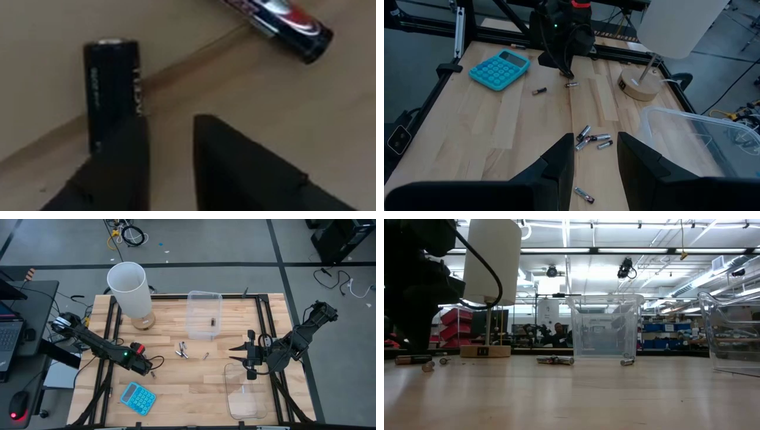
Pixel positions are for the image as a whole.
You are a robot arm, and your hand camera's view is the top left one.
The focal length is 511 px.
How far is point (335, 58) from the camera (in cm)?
13.0
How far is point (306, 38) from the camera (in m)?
0.121
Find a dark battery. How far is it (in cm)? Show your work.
Location: (113, 81)
Endpoints: (87, 96), (140, 94)
Span in the image = √((140 − 87)² + (96 − 94)²) = 53 px
True span ≈ 1.3 cm
Depth = focal length × true span / span in the image = 511 × 1.3 / 53 = 12.5 cm
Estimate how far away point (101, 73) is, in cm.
12.7
